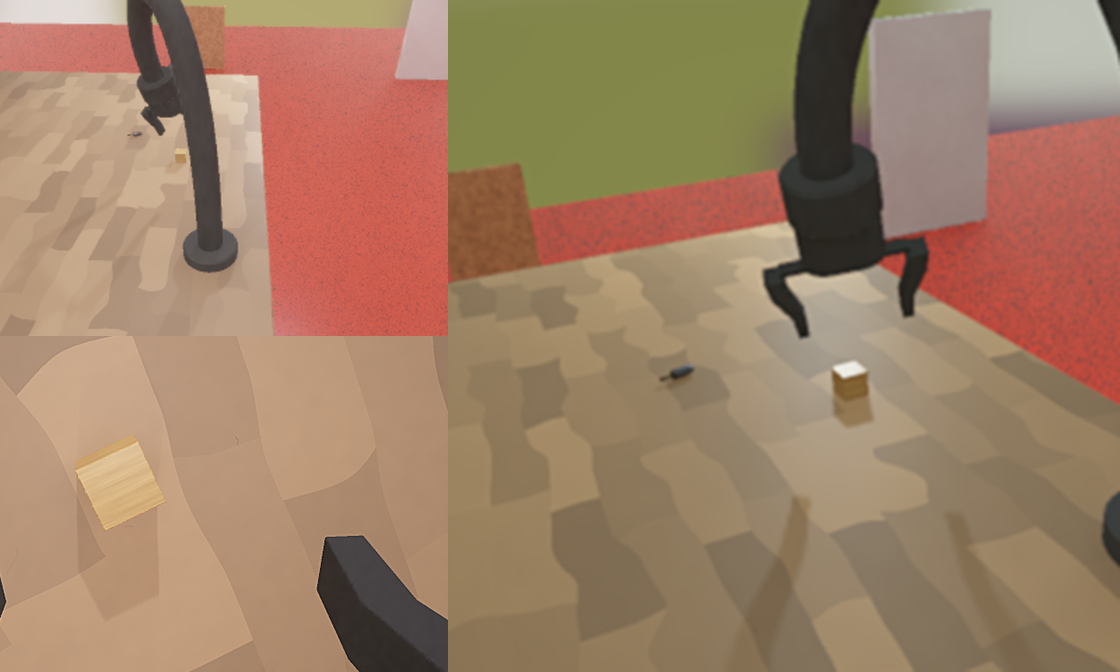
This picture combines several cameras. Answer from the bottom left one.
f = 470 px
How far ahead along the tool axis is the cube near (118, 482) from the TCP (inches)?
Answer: I'd say 1.9 inches.
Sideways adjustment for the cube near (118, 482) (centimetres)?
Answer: It's 1.3 centimetres left.
